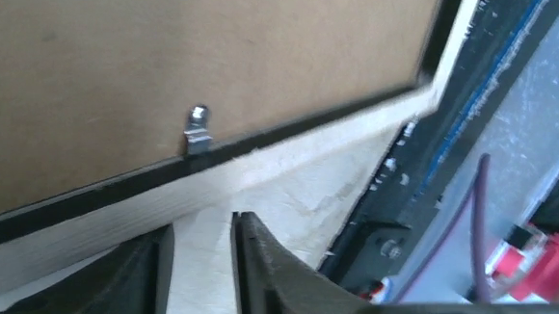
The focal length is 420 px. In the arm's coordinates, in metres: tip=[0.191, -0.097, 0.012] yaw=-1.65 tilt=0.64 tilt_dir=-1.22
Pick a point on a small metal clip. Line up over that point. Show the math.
Small metal clip: pixel (197, 137)
Spot straight below the gripper: (198, 216)
Offset right in the image ≈ 0.005 m
Offset up in the image ≈ 0.028 m
Image right, in the arm's axes = (cos(yaw), sin(yaw)) = (cos(-1.65), sin(-1.65)) = (-0.079, -0.997)
Image up, in the arm's axes = (-sin(yaw), cos(yaw)) = (0.997, -0.079)
Move = offset right × image right + offset up × image up = 0.005 × (-0.079, -0.997) + 0.028 × (0.997, -0.079) = (0.028, -0.007) m
New position = tip + move = (0.191, -0.097) + (0.028, -0.007) = (0.219, -0.104) m
Length of the move = √(0.028² + (-0.007)²) = 0.029 m
Lined up already (within 0.02 m)? 0.029 ≥ 0.02, so no
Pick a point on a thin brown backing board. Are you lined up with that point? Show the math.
Thin brown backing board: pixel (27, 39)
Spot straight below the gripper: (198, 216)
Offset right in the image ≈ -0.041 m
Offset up in the image ≈ 0.072 m
Image right, in the arm's axes = (cos(yaw), sin(yaw)) = (cos(-1.65), sin(-1.65)) = (-0.079, -0.997)
Image up, in the arm's axes = (-sin(yaw), cos(yaw)) = (0.997, -0.079)
Move = offset right × image right + offset up × image up = -0.041 × (-0.079, -0.997) + 0.072 × (0.997, -0.079) = (0.075, 0.035) m
New position = tip + move = (0.191, -0.097) + (0.075, 0.035) = (0.266, -0.062) m
Length of the move = √(0.075² + 0.035²) = 0.083 m
Lined up (within 0.02 m)? 0.083 ≥ 0.02, so no
